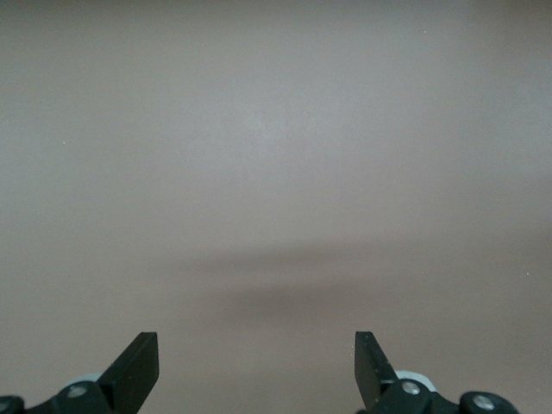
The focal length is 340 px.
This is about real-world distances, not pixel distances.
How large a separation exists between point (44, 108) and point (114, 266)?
29.2cm

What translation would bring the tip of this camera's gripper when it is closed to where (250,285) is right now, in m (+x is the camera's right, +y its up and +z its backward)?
(-0.039, -0.069, -0.428)

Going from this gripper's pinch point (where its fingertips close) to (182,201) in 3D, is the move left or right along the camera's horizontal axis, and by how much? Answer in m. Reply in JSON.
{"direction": "left", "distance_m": 0.155}

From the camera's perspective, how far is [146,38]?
54.7cm

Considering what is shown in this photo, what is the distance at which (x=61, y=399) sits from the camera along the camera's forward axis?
0.10m

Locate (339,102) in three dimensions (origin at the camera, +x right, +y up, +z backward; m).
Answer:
(0.102, 0.183, -0.562)

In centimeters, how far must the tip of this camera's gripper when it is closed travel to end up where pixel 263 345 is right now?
47.5

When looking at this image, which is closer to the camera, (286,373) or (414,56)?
(414,56)

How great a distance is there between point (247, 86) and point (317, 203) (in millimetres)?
229

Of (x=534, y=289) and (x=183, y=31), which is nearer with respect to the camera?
(x=183, y=31)

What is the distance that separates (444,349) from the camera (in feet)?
2.00

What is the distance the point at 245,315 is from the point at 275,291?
69mm

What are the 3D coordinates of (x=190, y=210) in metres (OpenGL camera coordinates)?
(-0.153, 0.000, -0.577)

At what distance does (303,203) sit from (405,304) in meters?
0.26

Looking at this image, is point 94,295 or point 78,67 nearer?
point 78,67

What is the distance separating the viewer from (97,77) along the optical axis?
55.3 cm

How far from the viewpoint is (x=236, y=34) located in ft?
1.80

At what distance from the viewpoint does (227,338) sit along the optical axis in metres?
0.60

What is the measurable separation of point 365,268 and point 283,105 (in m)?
0.32

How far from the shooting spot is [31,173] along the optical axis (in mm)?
567

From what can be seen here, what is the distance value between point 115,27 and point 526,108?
70.6cm

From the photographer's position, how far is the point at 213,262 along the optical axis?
58.7 centimetres

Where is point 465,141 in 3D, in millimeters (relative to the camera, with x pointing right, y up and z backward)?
(322, 120, -572)

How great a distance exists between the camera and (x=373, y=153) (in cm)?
57.2

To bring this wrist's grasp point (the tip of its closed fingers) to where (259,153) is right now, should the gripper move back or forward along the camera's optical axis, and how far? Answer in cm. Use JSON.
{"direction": "forward", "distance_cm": 40.5}
